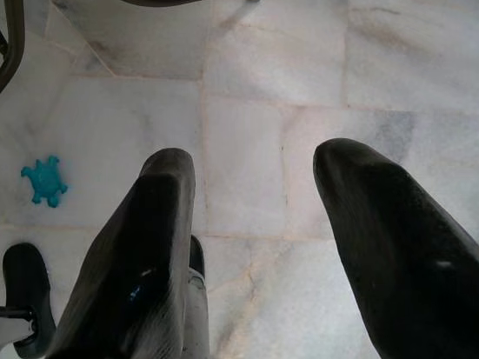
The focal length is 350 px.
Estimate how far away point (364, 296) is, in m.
0.073
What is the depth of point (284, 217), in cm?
64.4
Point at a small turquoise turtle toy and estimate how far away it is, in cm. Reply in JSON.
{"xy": [45, 178], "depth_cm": 64.0}
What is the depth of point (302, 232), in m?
0.640
